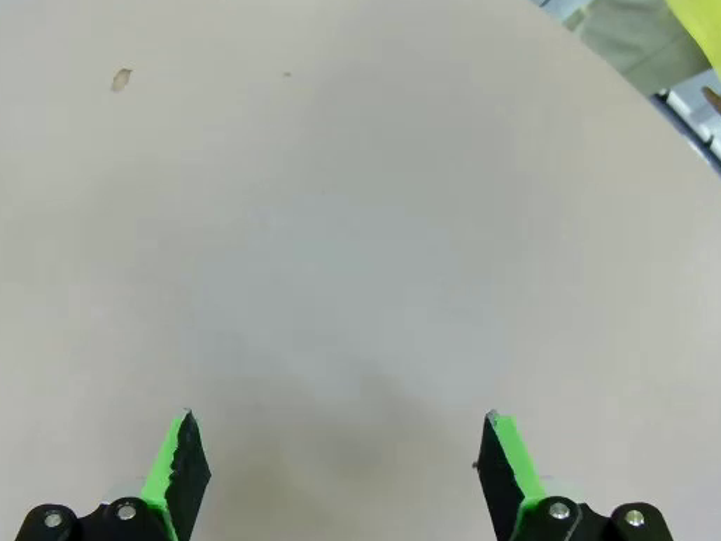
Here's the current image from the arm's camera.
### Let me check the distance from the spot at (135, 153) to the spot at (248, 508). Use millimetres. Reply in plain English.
I'd say 196 millimetres.

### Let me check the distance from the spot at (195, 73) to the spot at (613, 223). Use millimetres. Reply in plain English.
I'd say 275 millimetres.

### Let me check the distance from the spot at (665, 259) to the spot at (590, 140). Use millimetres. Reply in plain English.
I'd say 97 millimetres.

